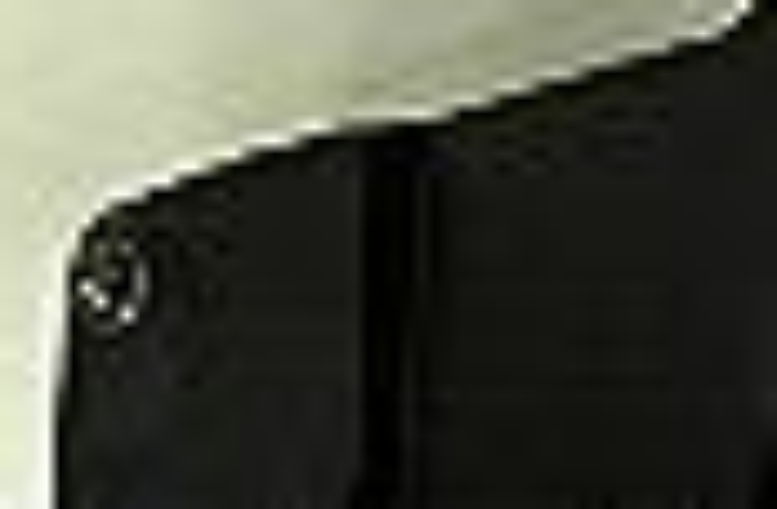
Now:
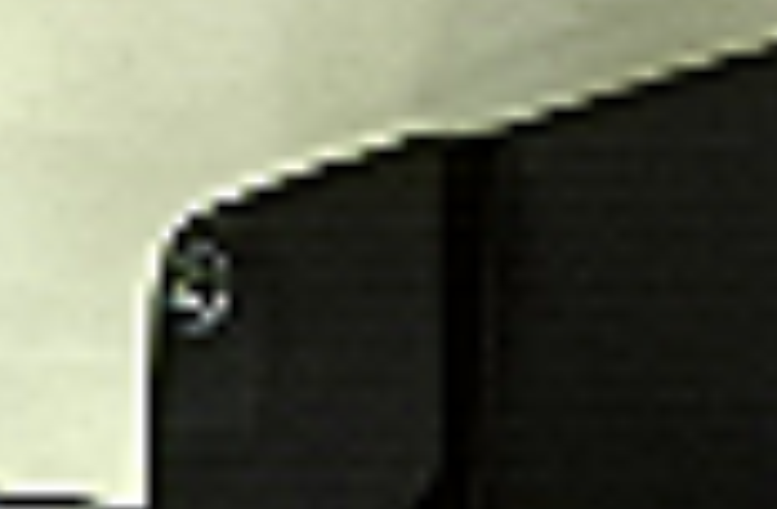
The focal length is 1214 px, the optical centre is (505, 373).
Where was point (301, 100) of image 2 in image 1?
[225, 93]
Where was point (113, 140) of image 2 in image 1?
[30, 133]
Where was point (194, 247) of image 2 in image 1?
[102, 246]
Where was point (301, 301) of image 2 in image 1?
[218, 299]
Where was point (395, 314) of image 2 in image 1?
[316, 314]
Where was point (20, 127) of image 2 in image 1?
out of view
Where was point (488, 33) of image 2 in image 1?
[420, 27]
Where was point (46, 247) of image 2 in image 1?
out of view
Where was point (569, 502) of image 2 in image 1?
out of view
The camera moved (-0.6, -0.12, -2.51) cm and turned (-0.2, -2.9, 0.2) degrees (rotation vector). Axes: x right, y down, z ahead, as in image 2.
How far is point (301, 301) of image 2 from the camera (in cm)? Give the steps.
Match in image 1: (218, 299)
Lens distortion: small
Corrected for the turn = (218, 299) rotated by (0.2, 2.9, -0.2) degrees = (282, 296)
Parallax in x = 282 − 301 = -19 px
Pixels from centre = 282 − 505 = -223 px
Depth = (focal length × move right − pixels from centre × move ahead) / parallax = (1214 × (-0.6) − (-223) × (-2.51)) / (-19) = (-728.4 − 559.73) / (-19) = -1288.13 / (-19) = 67.8 cm
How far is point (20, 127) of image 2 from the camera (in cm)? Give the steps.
Match in image 1: out of view, so can't triangulate
Estimated depth ≈ 128.6 cm
